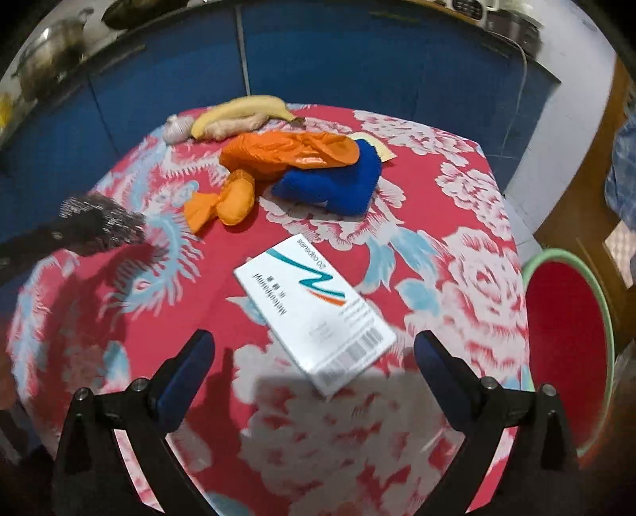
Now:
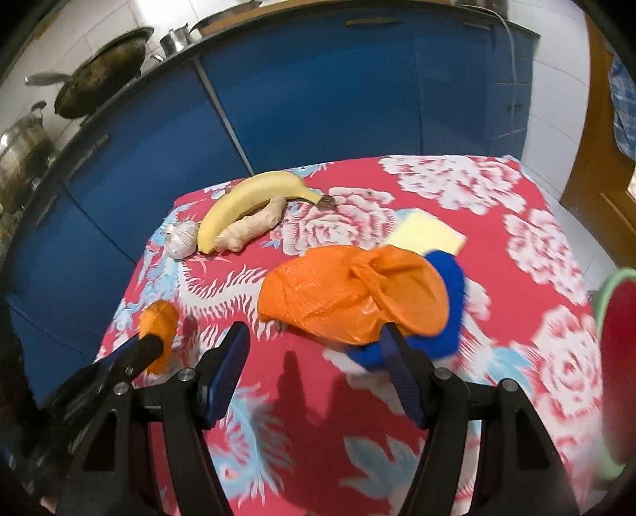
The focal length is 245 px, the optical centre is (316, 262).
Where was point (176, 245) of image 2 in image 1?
[173, 129]
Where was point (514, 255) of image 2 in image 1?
[440, 183]
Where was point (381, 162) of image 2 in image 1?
[354, 111]
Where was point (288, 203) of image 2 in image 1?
[270, 120]
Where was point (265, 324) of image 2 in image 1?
[220, 179]
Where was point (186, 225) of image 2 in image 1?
[186, 118]
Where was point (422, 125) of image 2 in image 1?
[414, 117]
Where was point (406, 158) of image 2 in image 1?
[376, 114]
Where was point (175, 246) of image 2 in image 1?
[172, 129]
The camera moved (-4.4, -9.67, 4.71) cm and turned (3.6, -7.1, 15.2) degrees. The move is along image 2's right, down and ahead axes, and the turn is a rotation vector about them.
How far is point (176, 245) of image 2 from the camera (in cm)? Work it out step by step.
Same point in image 1: (173, 129)
Lens distortion: too large to triangulate
Depth: about 25.6 cm
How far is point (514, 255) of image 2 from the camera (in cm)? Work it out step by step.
Same point in image 1: (440, 183)
Lens distortion: too large to triangulate
Depth: about 16.3 cm
